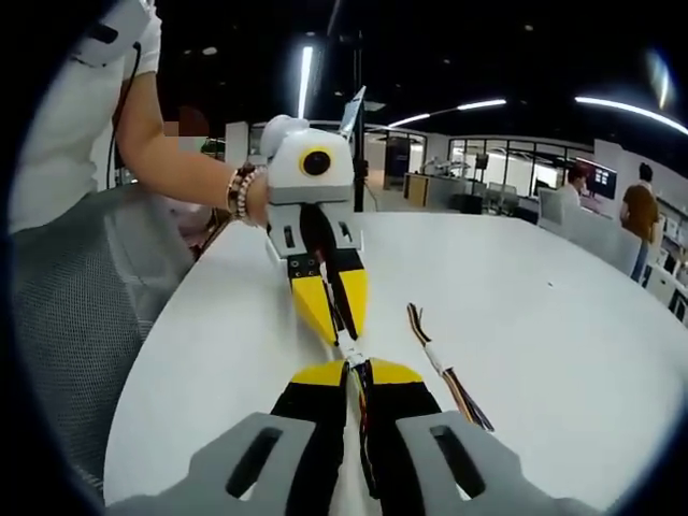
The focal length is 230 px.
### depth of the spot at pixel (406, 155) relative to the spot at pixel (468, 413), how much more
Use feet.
17.9

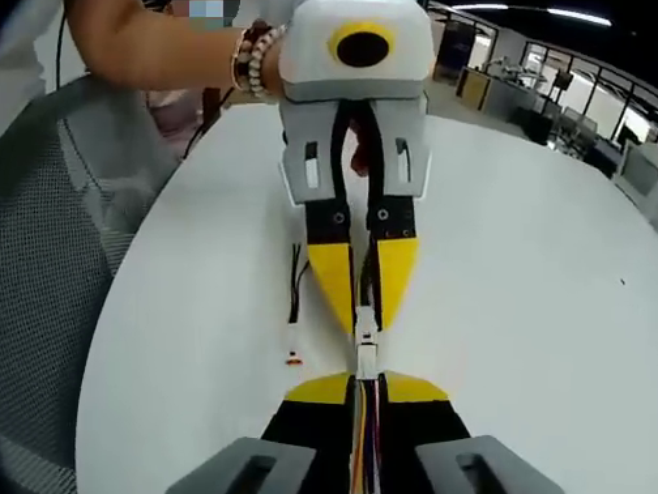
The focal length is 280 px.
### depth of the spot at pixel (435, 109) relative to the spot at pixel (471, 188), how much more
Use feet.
10.5

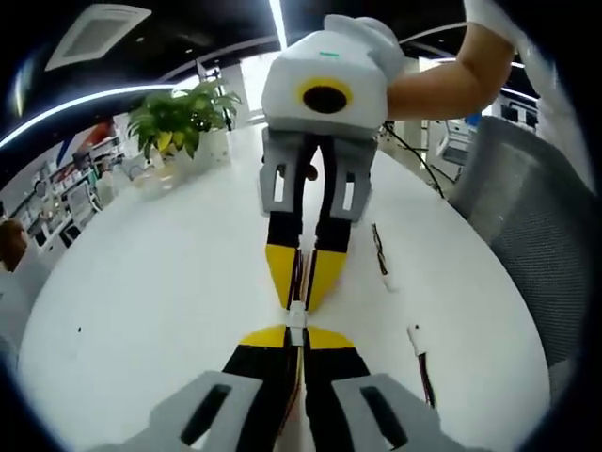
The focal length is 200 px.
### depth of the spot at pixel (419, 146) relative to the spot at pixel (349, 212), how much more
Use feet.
9.1

